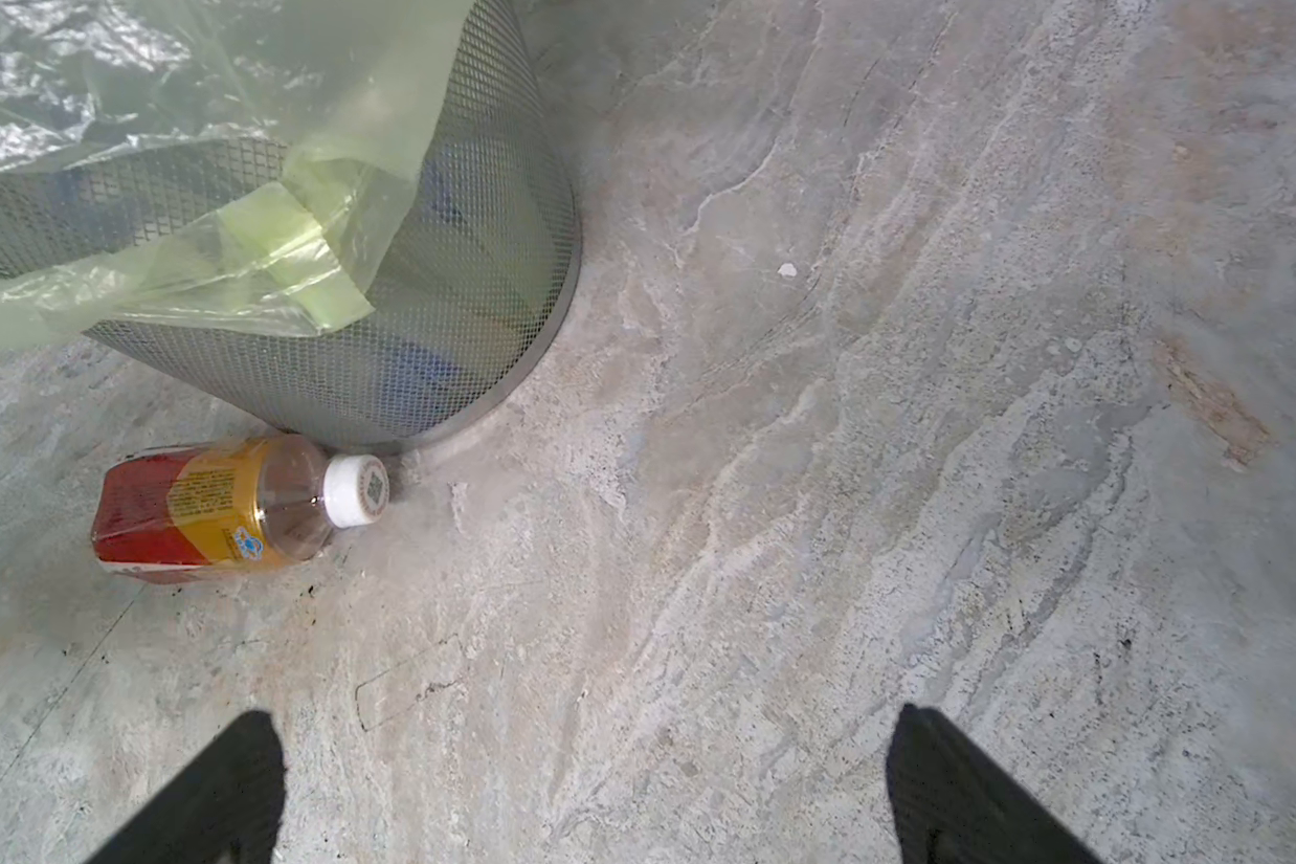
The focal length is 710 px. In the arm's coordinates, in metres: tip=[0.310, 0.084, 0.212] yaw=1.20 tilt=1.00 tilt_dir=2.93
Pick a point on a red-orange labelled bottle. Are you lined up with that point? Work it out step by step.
Red-orange labelled bottle: at (209, 505)
Spot straight below the gripper: (706, 770)
Error right in the image ~ -0.207 m
Error up in the image ~ 0.096 m
Image right, in the arm's axes = (cos(yaw), sin(yaw)) = (cos(1.20), sin(1.20)) = (0.362, 0.932)
Image up, in the arm's axes = (-sin(yaw), cos(yaw)) = (-0.932, 0.362)
Move = error right * image right + error up * image up = -0.207 * (0.362, 0.932) + 0.096 * (-0.932, 0.362) = (-0.164, -0.158) m
Target = tip + move = (0.310, 0.084) + (-0.164, -0.158) = (0.146, -0.074) m
Length of the move = sqrt((-0.164)**2 + (-0.158)**2) = 0.228 m
Lined up (within 0.02 m)? 0.228 >= 0.02, so no
